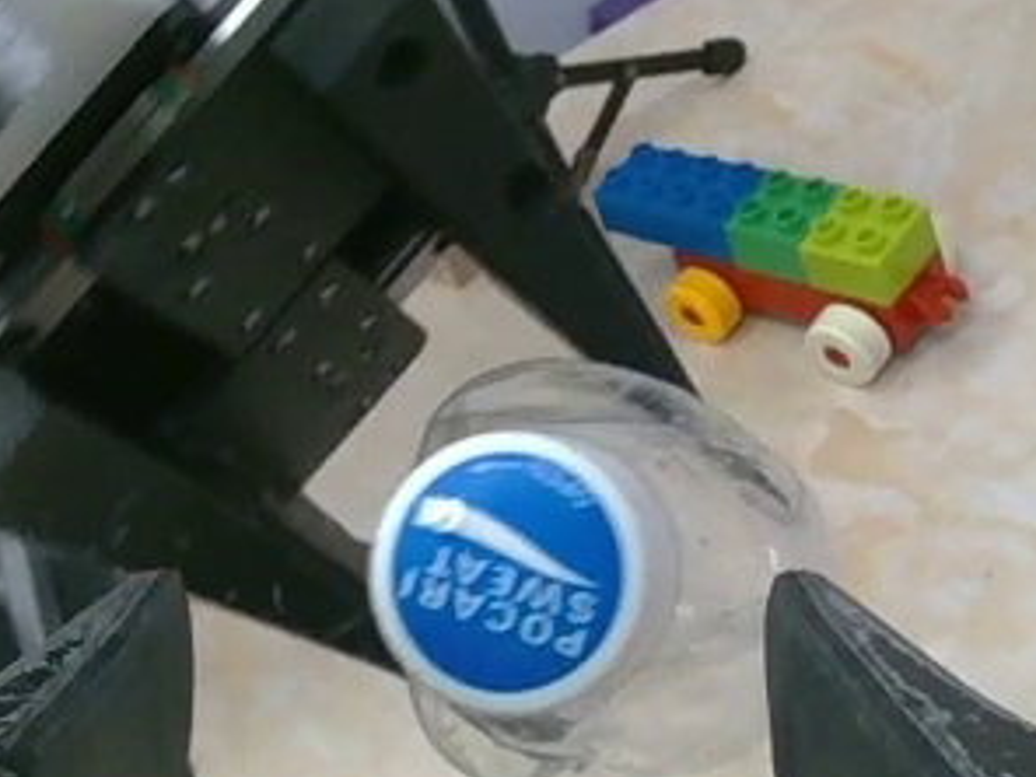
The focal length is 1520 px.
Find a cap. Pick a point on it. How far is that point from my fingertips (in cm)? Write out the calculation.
Where the fingertips would meet: pixel (481, 601), depth ≈ 14.9 cm
Cap: pixel (526, 537), depth ≈ 15.4 cm
Ahead = object depth − fingertip depth = 15.4 − 14.9 = 0.5 cm
Right of the fingertips ≈ 0.4 cm
Down from the fingertips ≈ -0.6 cm
Total distance = √(ahead² + right² + down²) = √(0.5² + 0.4² + (-0.6)²) = 0.9 cm
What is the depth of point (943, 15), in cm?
65.2
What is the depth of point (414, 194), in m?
0.227
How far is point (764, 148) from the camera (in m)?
0.633
